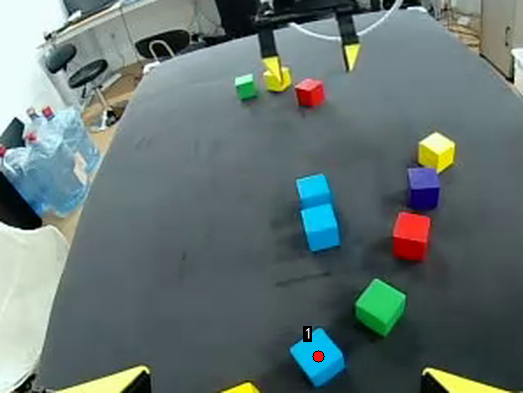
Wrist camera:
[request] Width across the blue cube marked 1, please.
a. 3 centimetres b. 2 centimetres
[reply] a
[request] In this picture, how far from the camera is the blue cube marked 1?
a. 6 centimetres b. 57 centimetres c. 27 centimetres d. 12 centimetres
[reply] c
